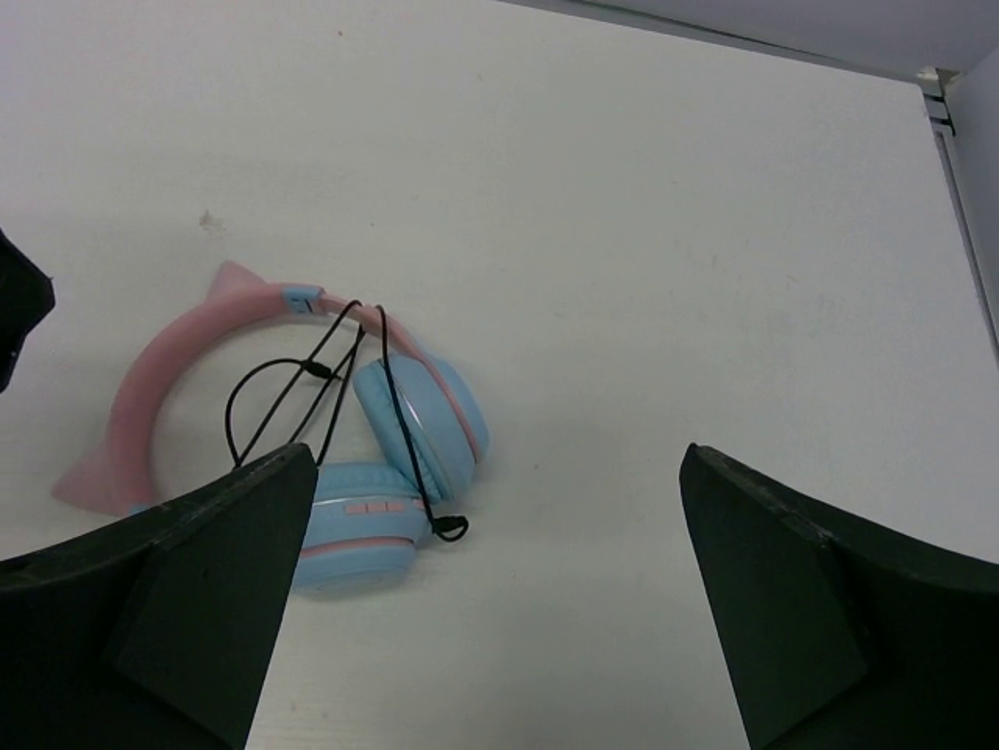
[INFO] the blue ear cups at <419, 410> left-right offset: 3.9 cm to the left
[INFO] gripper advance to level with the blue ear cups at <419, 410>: 11.1 cm
